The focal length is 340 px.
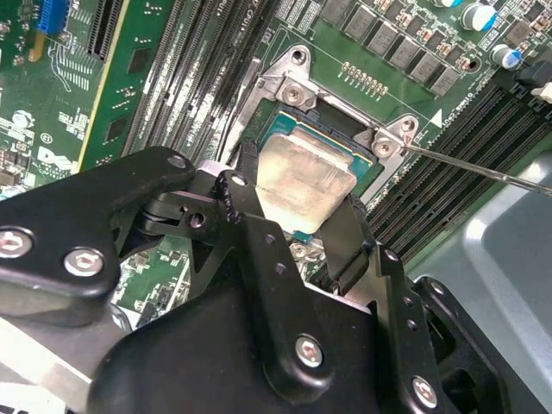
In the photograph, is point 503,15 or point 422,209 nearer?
point 503,15

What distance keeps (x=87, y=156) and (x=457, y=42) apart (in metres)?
0.146

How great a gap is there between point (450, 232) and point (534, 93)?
7.7 cm

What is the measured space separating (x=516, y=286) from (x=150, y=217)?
0.150 metres

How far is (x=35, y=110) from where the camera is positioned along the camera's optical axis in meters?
0.149

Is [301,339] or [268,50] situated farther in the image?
[268,50]

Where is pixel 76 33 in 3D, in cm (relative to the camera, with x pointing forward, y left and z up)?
(13.1, 7.6, 6.7)

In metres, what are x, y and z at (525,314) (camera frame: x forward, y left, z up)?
(0.136, -0.101, -0.044)

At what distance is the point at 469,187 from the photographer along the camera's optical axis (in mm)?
165

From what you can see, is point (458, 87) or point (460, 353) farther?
point (458, 87)

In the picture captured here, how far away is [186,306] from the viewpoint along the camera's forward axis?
67 millimetres

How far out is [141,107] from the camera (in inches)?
5.63

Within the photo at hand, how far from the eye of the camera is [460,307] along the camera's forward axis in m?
0.109

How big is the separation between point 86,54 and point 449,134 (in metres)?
0.156

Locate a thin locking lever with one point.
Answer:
(483, 169)

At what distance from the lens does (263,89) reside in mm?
140

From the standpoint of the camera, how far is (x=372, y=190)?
0.166m

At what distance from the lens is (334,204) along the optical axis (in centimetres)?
15.2
